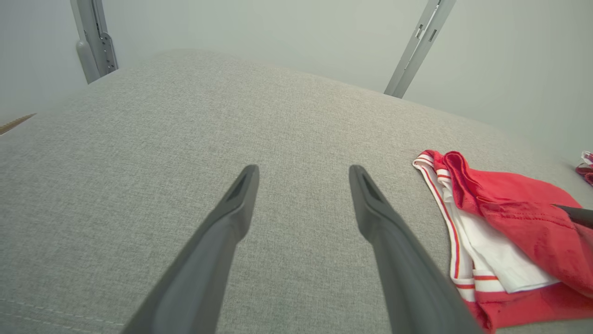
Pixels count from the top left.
Is the garment seen at (510, 209) in excess of 36 cm from the lens?
A: No
B: Yes
A
Please give distance of the garment seen at (510, 209) from the surface at (517, 193).
A: 6.3 cm
B: 4.0 cm
A
How far do you reckon the surface at (191, 183) is from the surface at (220, 30)?
A: 33.4 cm
B: 68.8 cm
C: 16.2 cm
D: 7.9 cm
B
Need depth of the surface at (268, 295) from the camera.
A: 16.1 cm
B: 24.0 cm
C: 10.8 cm
D: 7.2 cm
A
